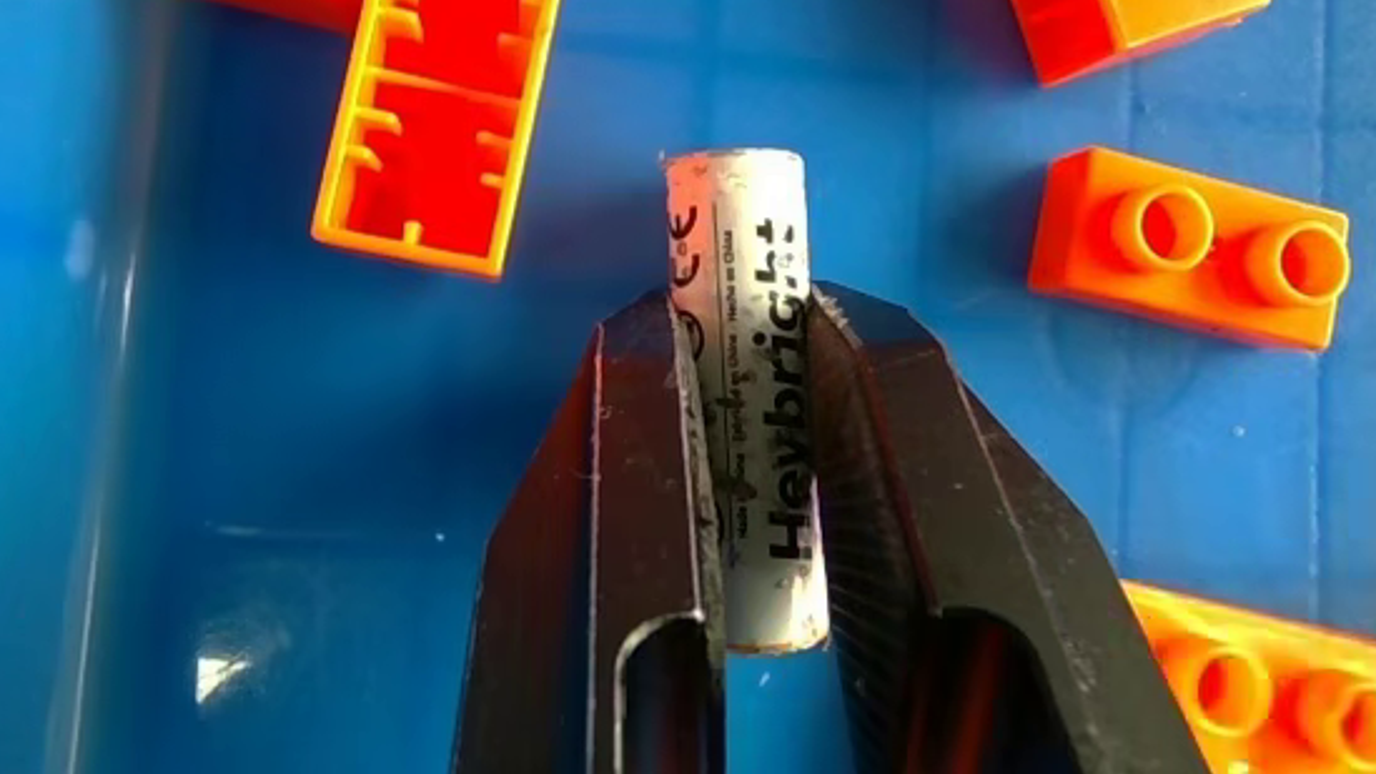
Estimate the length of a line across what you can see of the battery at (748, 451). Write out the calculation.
Actual size ≈ 4.9 cm
Edges: (733, 152), (759, 652)
Apparent size = √((759 - 733)² + (652 - 152)²) = 501 px
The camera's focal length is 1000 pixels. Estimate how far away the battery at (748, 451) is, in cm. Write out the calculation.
Depth = focal length × actual size / apparent size = 1000 × 4.9 / 501 = 9.8 cm
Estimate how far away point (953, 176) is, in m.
0.123
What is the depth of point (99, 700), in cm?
10.5
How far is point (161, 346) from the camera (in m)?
0.107
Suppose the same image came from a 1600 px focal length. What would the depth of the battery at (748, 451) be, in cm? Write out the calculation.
Depth = focal length × actual size / apparent size = 1600 × 4.9 / 501 = 15.6 cm
